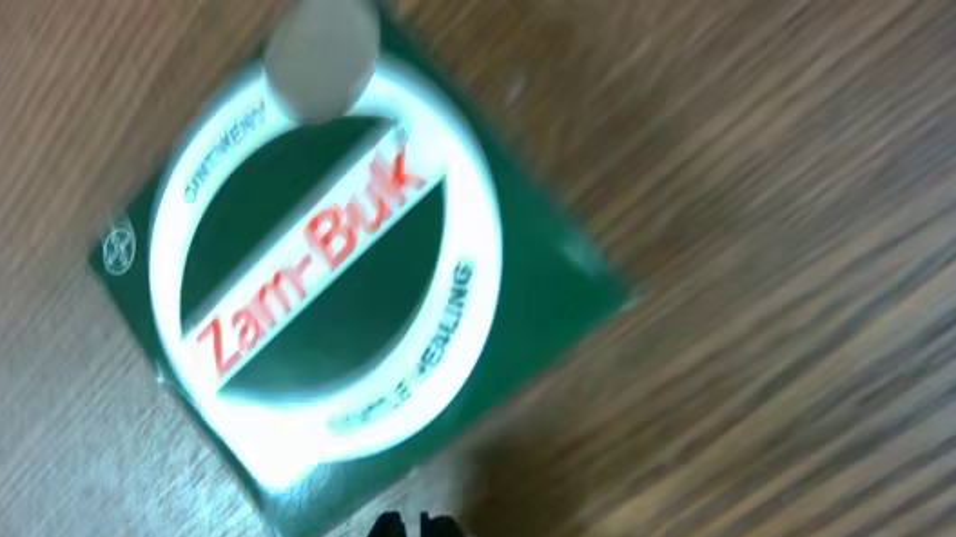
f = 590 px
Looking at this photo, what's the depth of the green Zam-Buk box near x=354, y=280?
8.1 cm
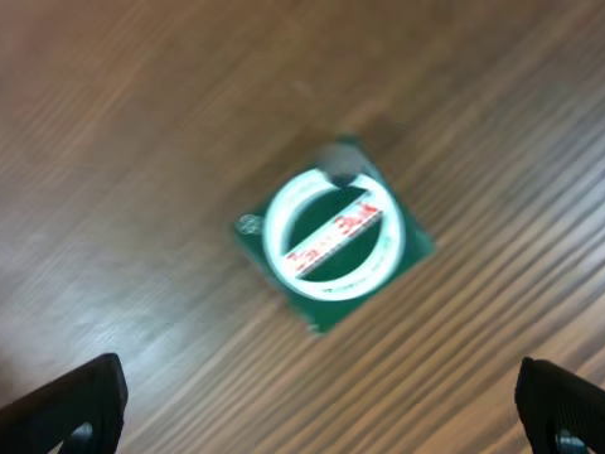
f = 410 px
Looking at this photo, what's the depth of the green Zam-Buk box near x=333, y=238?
17.1 cm
